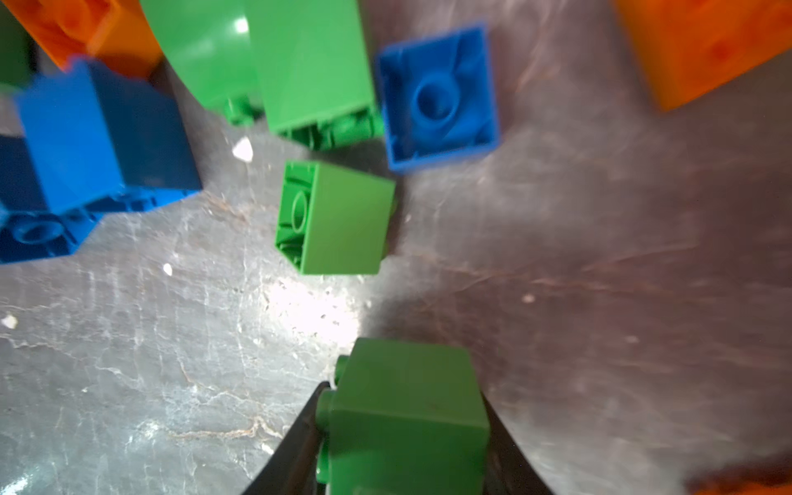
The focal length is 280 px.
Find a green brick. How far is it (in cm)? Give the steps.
Location: (336, 203)
Edges: (326, 274), (342, 167)
Size in the image = √((342 − 326)² + (274 − 167)²) = 108 px
Real size ≈ 3.1 cm
Distance = focal length × real size ÷ size in the image = 280 × 3.1 ÷ 108 = 8.0 cm
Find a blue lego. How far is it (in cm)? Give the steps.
Location: (458, 95)
Edges: (382, 108), (494, 90)
Size in the image = √((494 − 382)² + (108 − 90)²) = 113 px
Real size ≈ 3.2 cm
Distance = focal length × real size ÷ size in the image = 280 × 3.2 ÷ 113 = 7.9 cm
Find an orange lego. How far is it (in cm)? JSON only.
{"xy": [699, 42], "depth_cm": 8.0}
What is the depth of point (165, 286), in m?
0.128
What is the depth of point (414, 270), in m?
0.110
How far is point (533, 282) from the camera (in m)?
0.104
